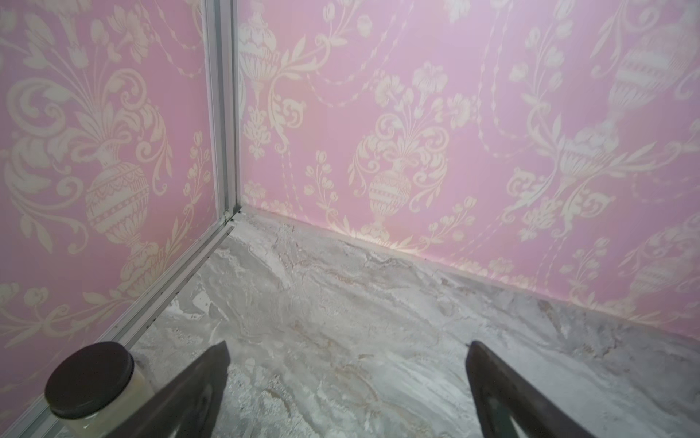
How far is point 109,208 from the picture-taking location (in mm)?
287

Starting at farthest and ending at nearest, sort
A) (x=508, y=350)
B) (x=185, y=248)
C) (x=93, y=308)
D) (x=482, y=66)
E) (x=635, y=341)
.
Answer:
(x=635, y=341), (x=185, y=248), (x=508, y=350), (x=482, y=66), (x=93, y=308)

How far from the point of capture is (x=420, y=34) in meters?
0.36

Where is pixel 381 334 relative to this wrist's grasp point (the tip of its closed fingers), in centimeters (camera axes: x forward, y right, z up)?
(27.4, 5.1, -11.6)

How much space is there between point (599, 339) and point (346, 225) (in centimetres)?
52.3

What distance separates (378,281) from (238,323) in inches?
9.26

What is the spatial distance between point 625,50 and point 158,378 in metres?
0.69

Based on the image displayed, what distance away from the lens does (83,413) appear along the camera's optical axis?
16.2cm

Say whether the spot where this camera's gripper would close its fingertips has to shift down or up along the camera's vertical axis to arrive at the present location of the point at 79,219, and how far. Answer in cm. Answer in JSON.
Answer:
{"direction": "up", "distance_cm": 4.6}

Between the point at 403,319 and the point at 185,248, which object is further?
the point at 185,248

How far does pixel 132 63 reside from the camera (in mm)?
270

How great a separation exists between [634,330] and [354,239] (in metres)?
0.60

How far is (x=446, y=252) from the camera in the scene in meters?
0.54

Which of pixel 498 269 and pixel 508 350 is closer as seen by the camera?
pixel 508 350

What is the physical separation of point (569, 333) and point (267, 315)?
54.6cm

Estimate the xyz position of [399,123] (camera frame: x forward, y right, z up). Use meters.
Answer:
(0.422, 0.089, 0.146)

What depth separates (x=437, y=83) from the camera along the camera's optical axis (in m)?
0.38

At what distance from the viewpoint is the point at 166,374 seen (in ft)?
0.88

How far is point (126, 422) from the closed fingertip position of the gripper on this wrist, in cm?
6.4

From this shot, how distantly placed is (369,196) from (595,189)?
1.280 ft

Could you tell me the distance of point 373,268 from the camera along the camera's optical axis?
469mm

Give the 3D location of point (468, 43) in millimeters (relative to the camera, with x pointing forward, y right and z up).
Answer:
(353, 174, 229)

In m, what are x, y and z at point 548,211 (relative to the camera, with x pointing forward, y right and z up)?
(0.455, 0.372, 0.005)

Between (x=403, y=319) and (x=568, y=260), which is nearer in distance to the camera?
(x=403, y=319)

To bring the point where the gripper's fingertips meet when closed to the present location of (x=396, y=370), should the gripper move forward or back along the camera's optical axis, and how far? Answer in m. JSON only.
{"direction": "forward", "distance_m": 0.237}

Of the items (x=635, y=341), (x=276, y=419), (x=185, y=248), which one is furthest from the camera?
(x=635, y=341)

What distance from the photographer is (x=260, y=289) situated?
1.243ft
